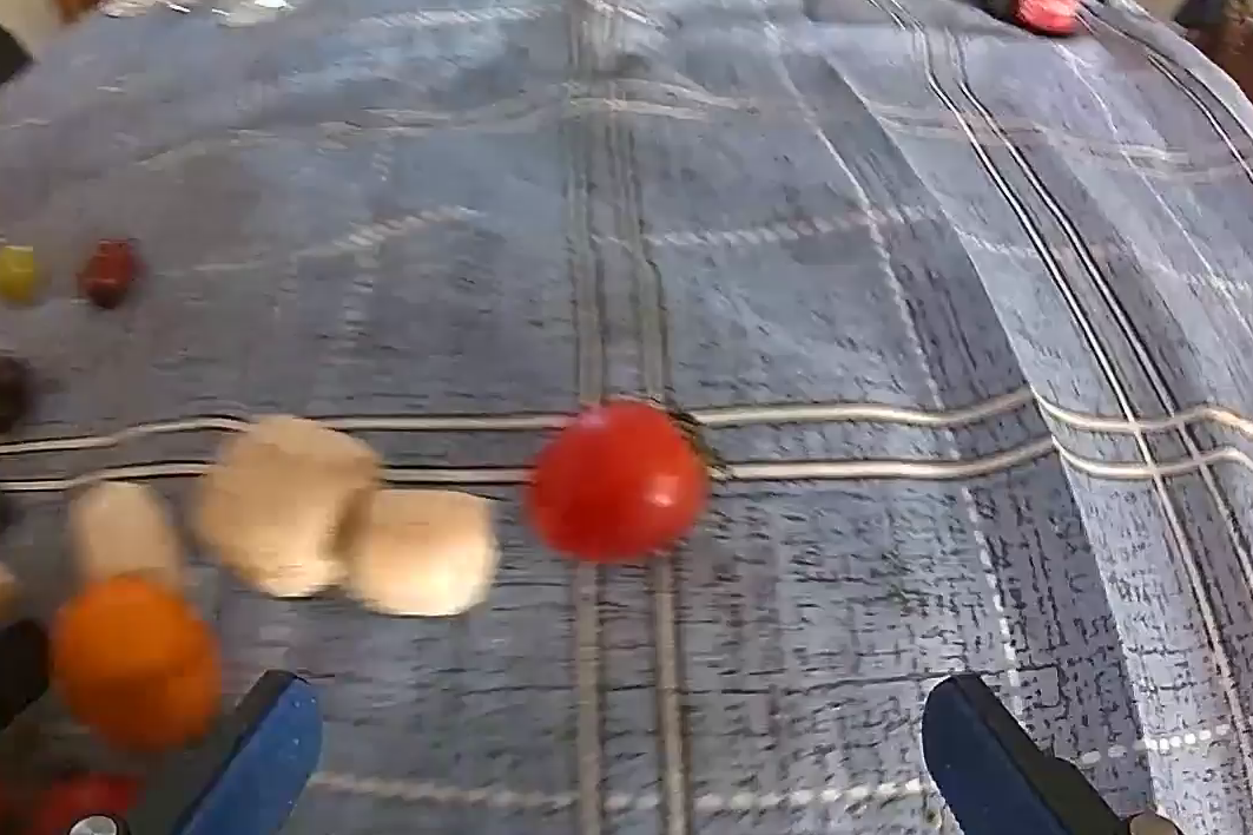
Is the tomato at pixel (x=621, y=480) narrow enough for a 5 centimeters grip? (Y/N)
Y
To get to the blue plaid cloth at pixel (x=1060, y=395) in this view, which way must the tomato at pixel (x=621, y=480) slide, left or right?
right
